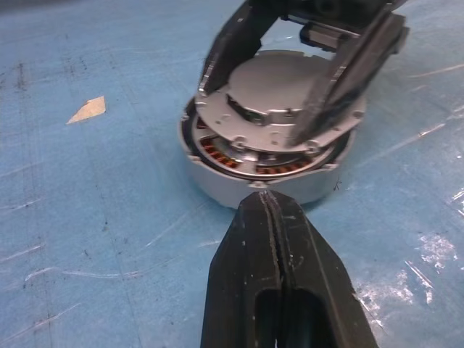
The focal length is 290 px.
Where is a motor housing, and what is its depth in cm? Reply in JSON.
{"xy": [249, 181], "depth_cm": 13.3}
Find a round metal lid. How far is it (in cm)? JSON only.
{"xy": [279, 93], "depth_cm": 14.4}
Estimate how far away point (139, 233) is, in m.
0.14
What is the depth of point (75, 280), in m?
0.13
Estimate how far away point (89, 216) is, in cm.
15.5
